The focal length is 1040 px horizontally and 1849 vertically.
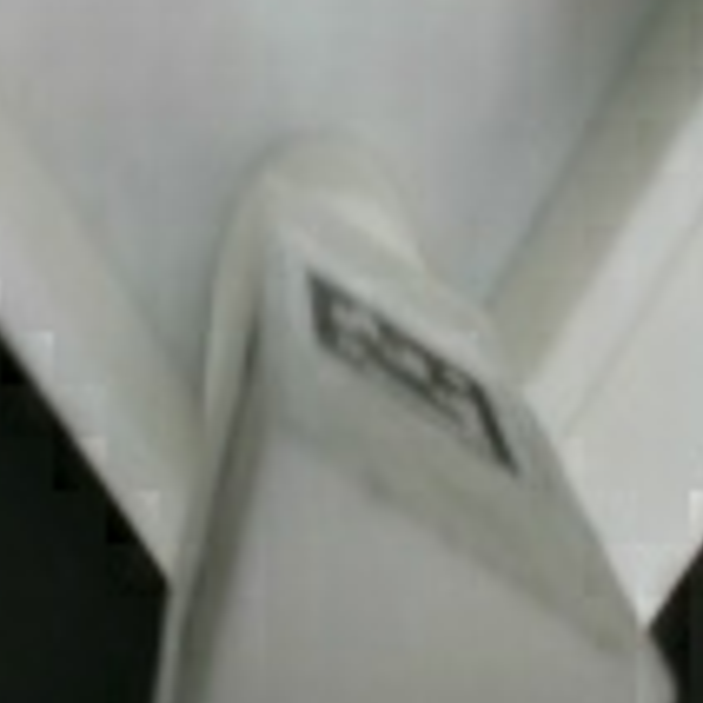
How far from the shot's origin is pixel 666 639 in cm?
18.4

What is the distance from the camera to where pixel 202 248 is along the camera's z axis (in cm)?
16.3

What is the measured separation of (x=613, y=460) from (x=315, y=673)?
0.274ft

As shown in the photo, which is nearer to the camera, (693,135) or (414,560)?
(414,560)

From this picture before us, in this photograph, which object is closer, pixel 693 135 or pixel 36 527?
pixel 693 135

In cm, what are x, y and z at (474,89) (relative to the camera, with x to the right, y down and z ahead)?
(1.9, -2.3, 16.2)

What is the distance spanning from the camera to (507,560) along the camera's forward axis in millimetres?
73

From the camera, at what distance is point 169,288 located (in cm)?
16.3

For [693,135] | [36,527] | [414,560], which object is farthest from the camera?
[36,527]

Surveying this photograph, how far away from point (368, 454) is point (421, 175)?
3.75 inches

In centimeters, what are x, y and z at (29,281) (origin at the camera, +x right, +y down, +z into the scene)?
(-4.1, -0.5, 13.4)

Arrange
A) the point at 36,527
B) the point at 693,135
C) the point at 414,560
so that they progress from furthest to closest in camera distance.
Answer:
1. the point at 36,527
2. the point at 693,135
3. the point at 414,560

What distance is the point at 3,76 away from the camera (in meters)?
0.155

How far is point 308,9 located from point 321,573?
94 millimetres

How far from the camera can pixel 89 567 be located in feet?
0.574

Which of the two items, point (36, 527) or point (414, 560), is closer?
point (414, 560)

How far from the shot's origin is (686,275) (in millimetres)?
144

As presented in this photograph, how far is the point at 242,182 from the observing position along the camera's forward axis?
0.529 ft

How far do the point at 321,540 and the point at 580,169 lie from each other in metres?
0.103

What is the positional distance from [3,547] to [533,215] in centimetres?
9.2

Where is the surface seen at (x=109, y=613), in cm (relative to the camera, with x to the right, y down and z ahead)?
(-4.1, 2.5, 17.7)

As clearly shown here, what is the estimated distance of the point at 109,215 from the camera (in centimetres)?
16.0
